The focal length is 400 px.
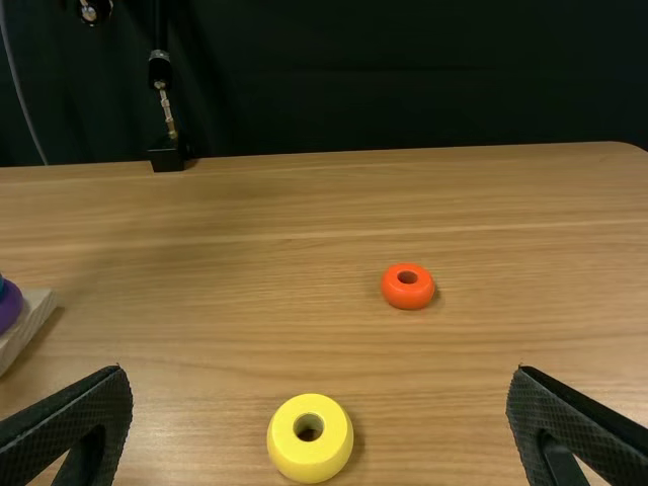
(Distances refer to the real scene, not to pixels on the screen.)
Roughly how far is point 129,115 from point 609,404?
0.769 m

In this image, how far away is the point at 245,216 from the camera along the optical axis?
46.0 centimetres

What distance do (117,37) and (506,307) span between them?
69.2cm

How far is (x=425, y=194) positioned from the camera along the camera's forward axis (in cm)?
48.3

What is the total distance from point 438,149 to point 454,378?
422 mm

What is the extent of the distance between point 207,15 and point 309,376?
0.591m

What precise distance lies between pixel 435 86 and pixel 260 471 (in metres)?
0.633

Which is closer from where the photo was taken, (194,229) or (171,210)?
(194,229)

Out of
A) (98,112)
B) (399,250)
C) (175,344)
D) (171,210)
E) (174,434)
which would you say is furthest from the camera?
(98,112)

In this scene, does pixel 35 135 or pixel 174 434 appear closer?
pixel 174 434

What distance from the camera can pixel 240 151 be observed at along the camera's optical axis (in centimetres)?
73.2

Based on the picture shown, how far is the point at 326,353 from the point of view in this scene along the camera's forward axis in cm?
29.0

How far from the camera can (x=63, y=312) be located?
0.339 m

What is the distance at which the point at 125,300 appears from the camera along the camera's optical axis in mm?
349

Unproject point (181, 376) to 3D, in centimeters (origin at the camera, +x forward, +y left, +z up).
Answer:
(27.9, 9.7, -9.4)

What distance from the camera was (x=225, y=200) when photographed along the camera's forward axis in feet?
1.621

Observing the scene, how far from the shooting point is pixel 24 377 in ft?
0.932

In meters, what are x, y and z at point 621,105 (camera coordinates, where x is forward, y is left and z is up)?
(0.663, -0.518, 0.238)

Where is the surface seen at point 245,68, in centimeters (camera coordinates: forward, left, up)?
(65.5, 12.0, 29.6)

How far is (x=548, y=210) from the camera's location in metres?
0.442

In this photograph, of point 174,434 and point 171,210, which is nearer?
point 174,434

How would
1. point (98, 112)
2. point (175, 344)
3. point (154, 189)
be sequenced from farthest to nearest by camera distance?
point (98, 112) → point (154, 189) → point (175, 344)

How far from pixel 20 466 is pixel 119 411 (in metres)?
0.028
